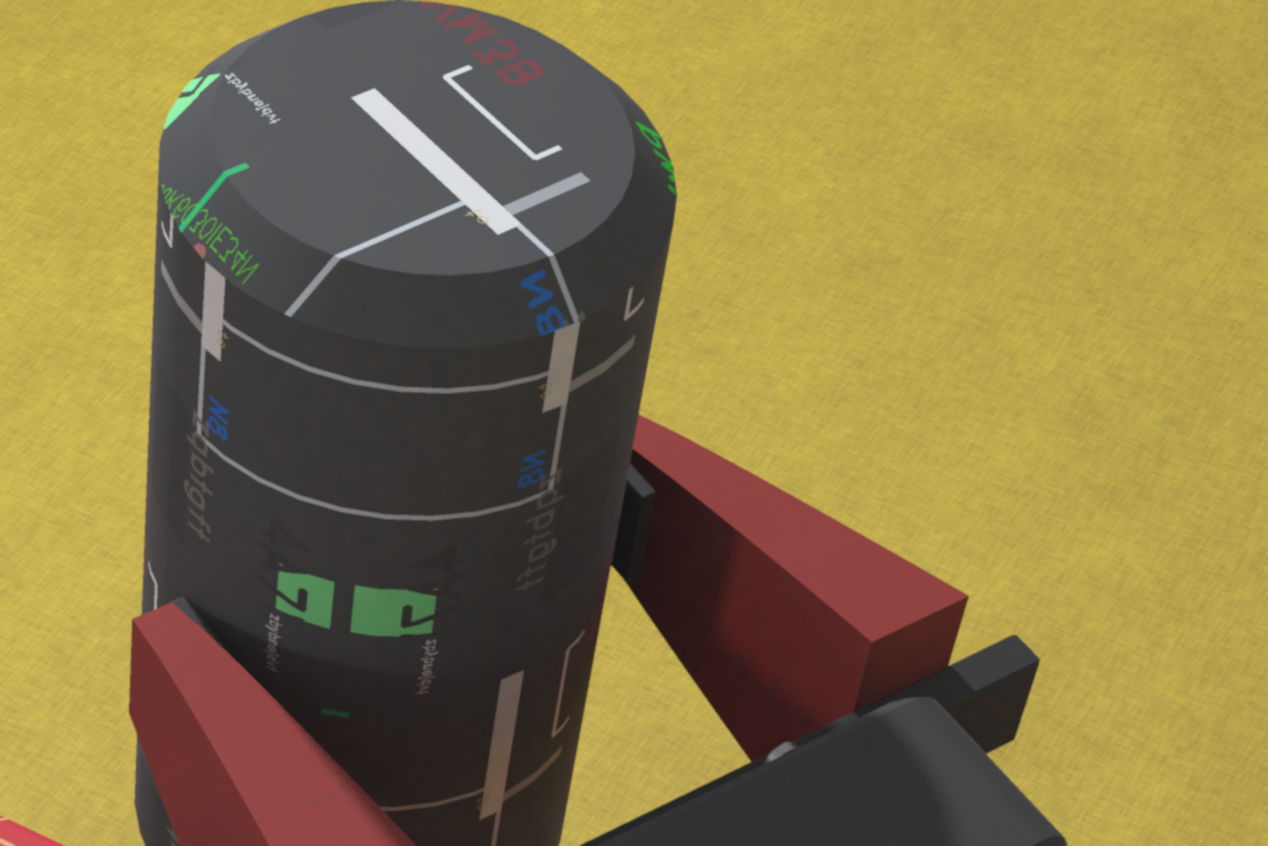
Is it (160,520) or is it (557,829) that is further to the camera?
(557,829)

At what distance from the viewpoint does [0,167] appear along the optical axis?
7.332 feet

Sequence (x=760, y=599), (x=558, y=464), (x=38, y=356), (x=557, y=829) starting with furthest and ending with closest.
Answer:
(x=38, y=356) → (x=557, y=829) → (x=760, y=599) → (x=558, y=464)

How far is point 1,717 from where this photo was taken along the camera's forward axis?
74.98 inches

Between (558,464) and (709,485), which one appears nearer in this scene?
(558,464)

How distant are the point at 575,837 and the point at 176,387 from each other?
4.706ft

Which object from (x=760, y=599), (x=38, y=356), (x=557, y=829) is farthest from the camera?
(x=38, y=356)

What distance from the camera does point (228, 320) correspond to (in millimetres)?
390

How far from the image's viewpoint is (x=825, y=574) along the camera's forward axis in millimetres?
433

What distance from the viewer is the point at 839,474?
6.562ft

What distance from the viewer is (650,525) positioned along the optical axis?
0.459 meters

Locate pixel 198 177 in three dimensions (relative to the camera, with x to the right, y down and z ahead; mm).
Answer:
(-52, -29, 393)

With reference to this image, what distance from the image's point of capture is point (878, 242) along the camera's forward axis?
2138mm

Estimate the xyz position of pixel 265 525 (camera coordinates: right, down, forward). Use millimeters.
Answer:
(-45, 13, 409)

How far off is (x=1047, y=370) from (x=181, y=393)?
5.485 ft

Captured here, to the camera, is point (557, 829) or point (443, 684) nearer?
point (443, 684)

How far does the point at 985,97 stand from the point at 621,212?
1859mm

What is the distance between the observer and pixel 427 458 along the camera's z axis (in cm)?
39.6

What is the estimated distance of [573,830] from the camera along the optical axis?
182.7 cm

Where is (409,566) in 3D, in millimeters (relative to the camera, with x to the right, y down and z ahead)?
(-28, 18, 409)

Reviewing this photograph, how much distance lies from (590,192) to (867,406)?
1.647 m

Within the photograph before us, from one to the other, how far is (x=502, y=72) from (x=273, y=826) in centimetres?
9.7

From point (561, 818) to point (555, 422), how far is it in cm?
9.8
